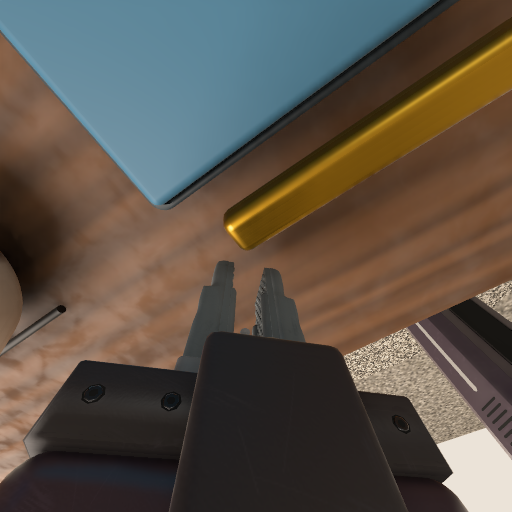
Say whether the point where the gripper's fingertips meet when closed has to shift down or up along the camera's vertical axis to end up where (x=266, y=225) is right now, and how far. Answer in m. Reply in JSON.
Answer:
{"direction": "up", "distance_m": 0.030}

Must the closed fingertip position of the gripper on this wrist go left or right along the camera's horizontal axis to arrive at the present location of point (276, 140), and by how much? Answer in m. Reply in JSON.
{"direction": "right", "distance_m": 0.019}

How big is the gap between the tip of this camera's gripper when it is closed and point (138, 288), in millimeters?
94

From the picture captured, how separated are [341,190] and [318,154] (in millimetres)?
17

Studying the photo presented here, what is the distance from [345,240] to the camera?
7.17 inches

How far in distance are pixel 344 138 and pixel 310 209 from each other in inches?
1.14

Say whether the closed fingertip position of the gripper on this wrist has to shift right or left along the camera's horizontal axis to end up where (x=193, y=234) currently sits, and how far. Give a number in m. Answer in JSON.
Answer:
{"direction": "left", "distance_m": 0.038}

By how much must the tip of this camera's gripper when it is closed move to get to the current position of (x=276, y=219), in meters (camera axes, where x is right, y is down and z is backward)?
(0.015, -0.033, 0.053)

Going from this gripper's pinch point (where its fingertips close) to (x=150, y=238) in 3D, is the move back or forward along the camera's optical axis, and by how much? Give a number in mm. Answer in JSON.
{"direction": "forward", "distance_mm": 20}

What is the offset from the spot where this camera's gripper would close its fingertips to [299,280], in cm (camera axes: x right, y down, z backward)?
(4.1, 0.2, -3.9)

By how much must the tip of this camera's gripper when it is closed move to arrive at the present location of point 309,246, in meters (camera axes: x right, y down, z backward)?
(0.046, -0.024, -0.026)

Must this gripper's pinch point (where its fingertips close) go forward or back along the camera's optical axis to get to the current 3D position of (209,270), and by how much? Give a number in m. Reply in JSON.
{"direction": "forward", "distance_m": 0.033}

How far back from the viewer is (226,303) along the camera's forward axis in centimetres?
11.3

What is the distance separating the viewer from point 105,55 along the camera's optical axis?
0.275 feet

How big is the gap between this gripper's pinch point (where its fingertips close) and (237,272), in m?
0.04

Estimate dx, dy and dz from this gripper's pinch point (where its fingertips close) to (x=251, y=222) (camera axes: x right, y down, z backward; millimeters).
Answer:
(5, -31, 53)

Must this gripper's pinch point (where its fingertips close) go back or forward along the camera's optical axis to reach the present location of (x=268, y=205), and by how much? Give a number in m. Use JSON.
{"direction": "back", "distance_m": 0.057}

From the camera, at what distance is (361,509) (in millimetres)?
31

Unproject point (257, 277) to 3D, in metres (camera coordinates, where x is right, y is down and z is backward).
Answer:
(0.001, 0.017, -0.194)

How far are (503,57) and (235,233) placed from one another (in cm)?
10.8
